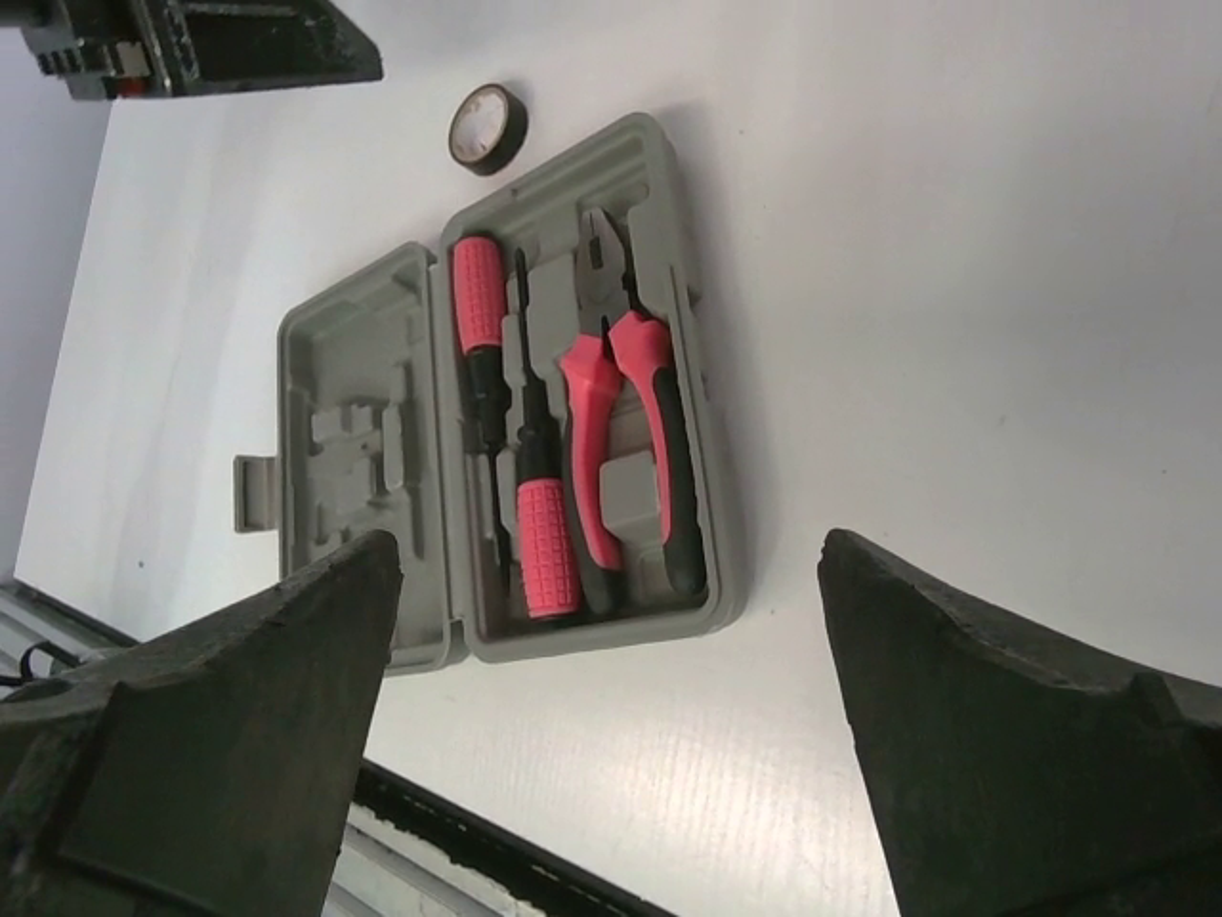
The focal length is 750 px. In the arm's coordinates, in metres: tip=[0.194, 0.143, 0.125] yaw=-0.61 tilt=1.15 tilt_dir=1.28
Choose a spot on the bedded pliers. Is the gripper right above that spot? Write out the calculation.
Bedded pliers: at (621, 342)
Going straight down, the gripper lands at: (817, 553)
Gap right in the image ≈ -0.064 m
Gap up in the image ≈ 0.080 m
Image right, in the arm's axes = (cos(yaw), sin(yaw)) = (cos(-0.61), sin(-0.61)) = (0.820, -0.573)
Image up, in the arm's axes = (-sin(yaw), cos(yaw)) = (0.573, 0.820)
Move = gap right * image right + gap up * image up = -0.064 * (0.820, -0.573) + 0.080 * (0.573, 0.820) = (-0.007, 0.102) m
Target = tip + move = (0.194, 0.143) + (-0.007, 0.102) = (0.187, 0.245) m
Distance to move = sqrt((-0.007)^2 + 0.102^2) = 0.102 m
Lined up (within 0.02 m)? 0.102 >= 0.02, so no
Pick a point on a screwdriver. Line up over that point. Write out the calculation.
Screwdriver: at (548, 564)
Going straight down, the gripper lands at: (817, 553)
Gap right in the image ≈ -0.096 m
Gap up in the image ≈ -0.002 m
Image right, in the arm's axes = (cos(yaw), sin(yaw)) = (cos(-0.61), sin(-0.61)) = (0.820, -0.573)
Image up, in the arm's axes = (-sin(yaw), cos(yaw)) = (0.573, 0.820)
Move = gap right * image right + gap up * image up = -0.096 * (0.820, -0.573) + (-0.002) * (0.573, 0.820) = (-0.080, 0.053) m
Target = tip + move = (0.194, 0.143) + (-0.080, 0.053) = (0.114, 0.196) m
Distance to move = sqrt((-0.080)^2 + 0.053^2) = 0.096 m
Lined up already (within 0.02 m)? 0.096 >= 0.02, so no
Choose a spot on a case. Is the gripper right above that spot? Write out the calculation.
Case: at (379, 453)
Going straight down, the gripper lands at: (817, 553)
Gap right in the image ≈ -0.216 m
Gap up in the image ≈ 0.053 m
Image right, in the arm's axes = (cos(yaw), sin(yaw)) = (cos(-0.61), sin(-0.61)) = (0.820, -0.573)
Image up, in the arm's axes = (-sin(yaw), cos(yaw)) = (0.573, 0.820)
Move = gap right * image right + gap up * image up = -0.216 * (0.820, -0.573) + 0.053 * (0.573, 0.820) = (-0.147, 0.167) m
Target = tip + move = (0.194, 0.143) + (-0.147, 0.167) = (0.047, 0.310) m
Distance to move = sqrt((-0.147)^2 + 0.167^2) = 0.222 m
Lined up (within 0.02 m)? 0.222 >= 0.02, so no
